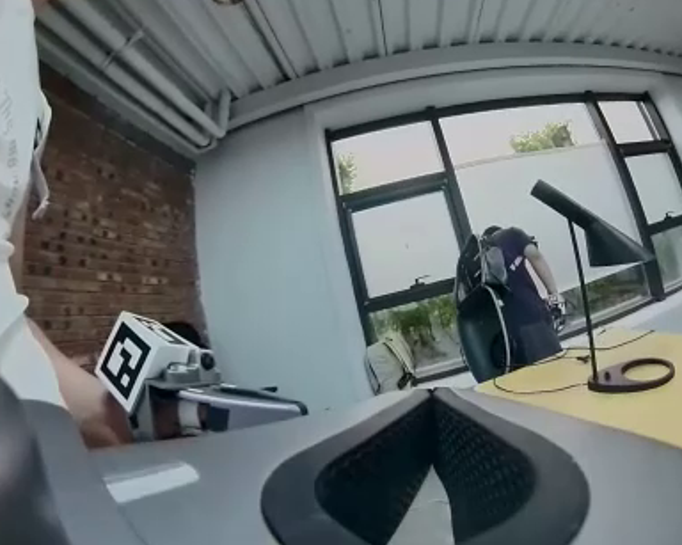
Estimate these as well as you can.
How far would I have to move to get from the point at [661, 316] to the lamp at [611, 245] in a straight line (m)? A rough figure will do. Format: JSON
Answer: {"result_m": 2.0}
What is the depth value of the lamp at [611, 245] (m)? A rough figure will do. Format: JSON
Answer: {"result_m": 0.4}
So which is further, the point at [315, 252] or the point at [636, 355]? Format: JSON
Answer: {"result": "point at [315, 252]"}
